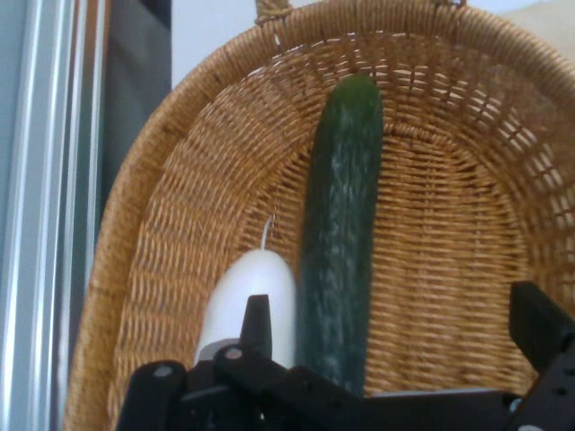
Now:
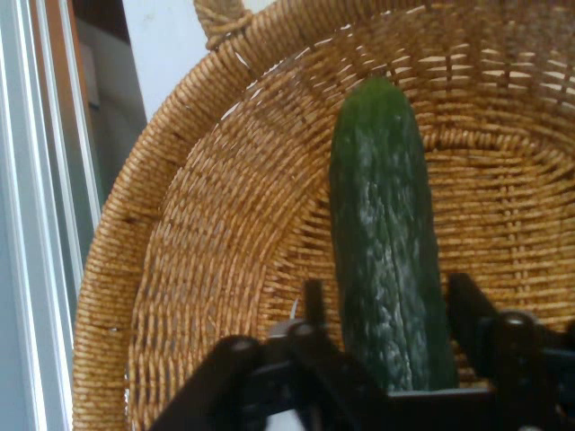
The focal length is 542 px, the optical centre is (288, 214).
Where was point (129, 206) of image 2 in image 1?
[169, 120]
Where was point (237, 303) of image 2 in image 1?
[222, 217]
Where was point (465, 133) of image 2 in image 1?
[413, 128]
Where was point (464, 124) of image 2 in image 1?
[413, 121]
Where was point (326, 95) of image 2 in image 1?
[324, 78]
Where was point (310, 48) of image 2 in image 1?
[323, 41]
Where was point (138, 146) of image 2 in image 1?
[188, 78]
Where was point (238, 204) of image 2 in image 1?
[241, 142]
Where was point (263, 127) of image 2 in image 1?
[274, 90]
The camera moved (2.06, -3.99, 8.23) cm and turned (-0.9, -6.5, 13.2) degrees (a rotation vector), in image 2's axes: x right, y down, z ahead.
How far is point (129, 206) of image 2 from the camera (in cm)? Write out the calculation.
Match in image 1: (169, 120)
Lens distortion: small
With the camera's turn undone = (169, 120) rotated by (0.9, 6.5, -13.2) degrees = (213, 135)
Parallax in x = 213 - 129 = 84 px
Pixels from centre = 213 - 288 = -75 px
Depth = (focal length · move right - pixels from centre · move ahead) / parallax = (542 · 2.06 - (-75) · 8.23) / 84 = (1116.52 - (-617.25)) / 84 = 1733.77 / 84 = 20.6 cm
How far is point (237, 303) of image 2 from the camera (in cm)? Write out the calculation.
Match in image 1: (222, 217)
Lens distortion: small
With the camera's turn undone = (222, 217) rotated by (0.9, 6.5, -13.2) degrees = (285, 216)
Parallax in y = 216 - 303 = -87 px
Pixels from centre = 216 - 214 = 2 px
Depth = (focal length · move down - pixels from centre · move ahead) / parallax = (542 · (-3.99) - 2 · 8.23) / (-87) = (-2162.58 - 16.46) / (-87) = -2179.04 / (-87) = 25.0 cm
